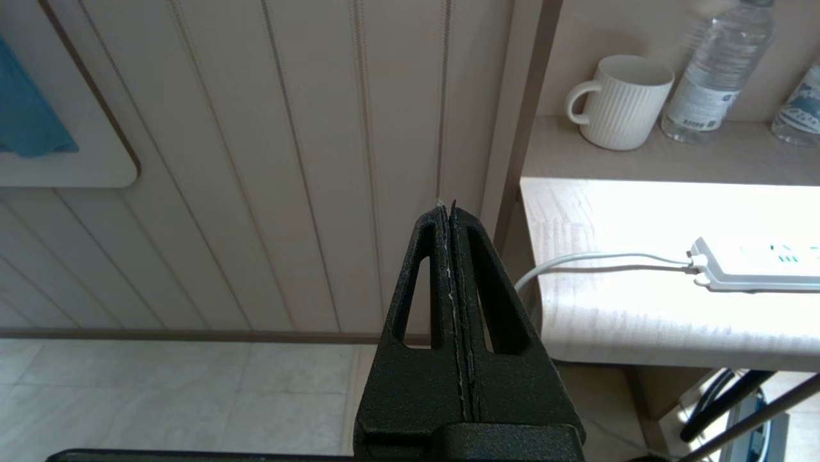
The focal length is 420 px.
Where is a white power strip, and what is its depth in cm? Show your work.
Location: (756, 265)
Opposite edges: (755, 291), (756, 239)
Apparent size = √((756 - 755)² + (291 - 239)²) = 52 px
Physical size ≈ 5.1 cm
Depth = focal length · physical size / apparent size = 420 · 5.1 / 52 = 41.2 cm
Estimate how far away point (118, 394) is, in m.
1.01
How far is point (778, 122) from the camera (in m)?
0.57
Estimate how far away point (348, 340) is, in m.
1.09
